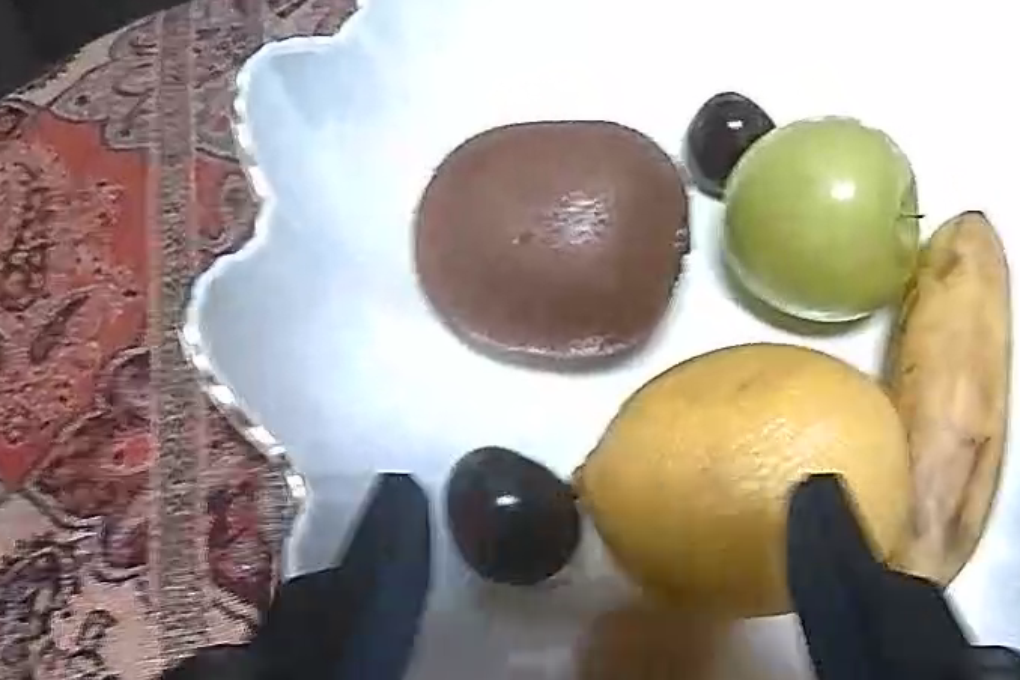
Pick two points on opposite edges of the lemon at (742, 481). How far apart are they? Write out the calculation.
Physical size ≈ 5.8 cm
Edge pixels: (608, 547), (892, 409)
Size in pixels = √((892 - 608)² + (547 - 409)²) = 316 px
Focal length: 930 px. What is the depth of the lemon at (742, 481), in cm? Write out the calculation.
Distance from the camera = focal length · physical size / size in pixels = 930 · 5.8 / 316 = 17.1 cm
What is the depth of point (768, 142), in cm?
20.9
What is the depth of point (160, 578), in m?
0.195
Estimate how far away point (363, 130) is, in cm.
21.7
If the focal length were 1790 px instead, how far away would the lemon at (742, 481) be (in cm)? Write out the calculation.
Distance from the camera = focal length · physical size / size in pixels = 1790 · 5.8 / 316 = 32.9 cm
